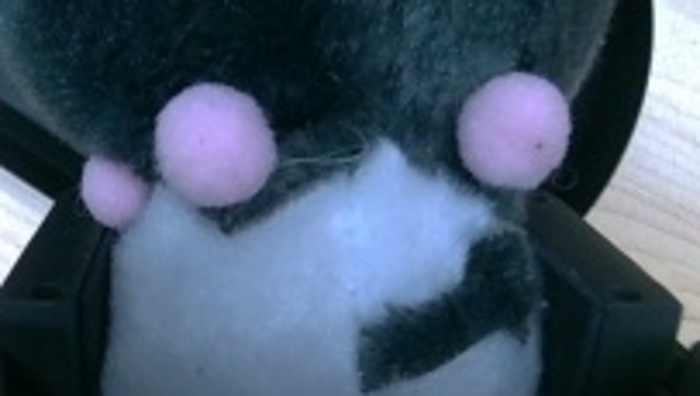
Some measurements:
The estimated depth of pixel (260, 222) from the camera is 0.069 m.
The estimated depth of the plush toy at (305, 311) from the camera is 0.068 m.
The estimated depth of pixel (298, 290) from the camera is 0.068 m.
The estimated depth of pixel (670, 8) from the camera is 0.231 m.
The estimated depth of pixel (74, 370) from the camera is 0.072 m.
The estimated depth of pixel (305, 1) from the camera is 0.065 m.
